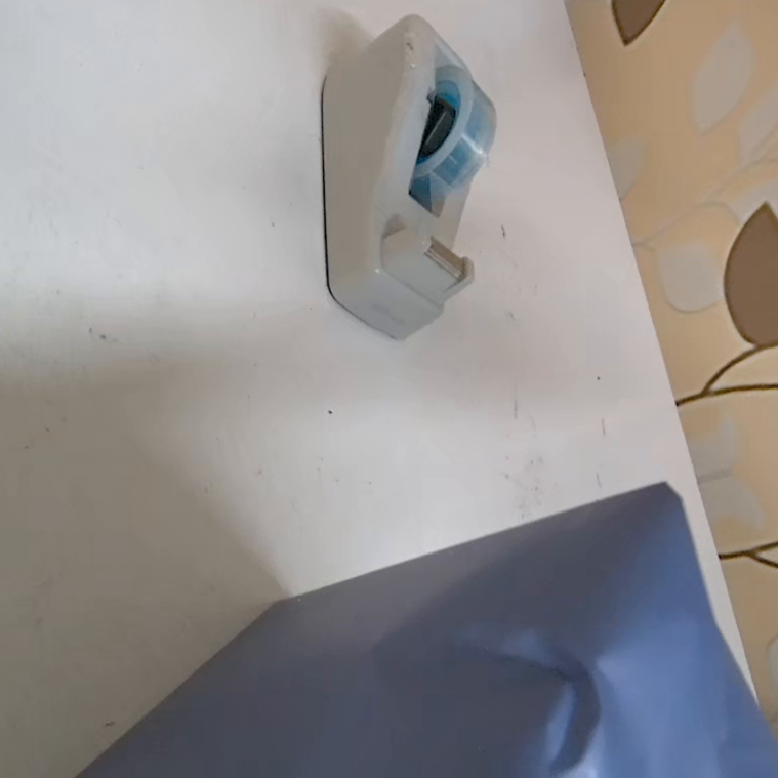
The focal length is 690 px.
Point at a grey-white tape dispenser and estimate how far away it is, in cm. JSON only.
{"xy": [404, 182], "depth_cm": 27.9}
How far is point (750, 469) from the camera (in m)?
0.62
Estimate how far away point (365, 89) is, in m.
0.29
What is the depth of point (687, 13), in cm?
60.9
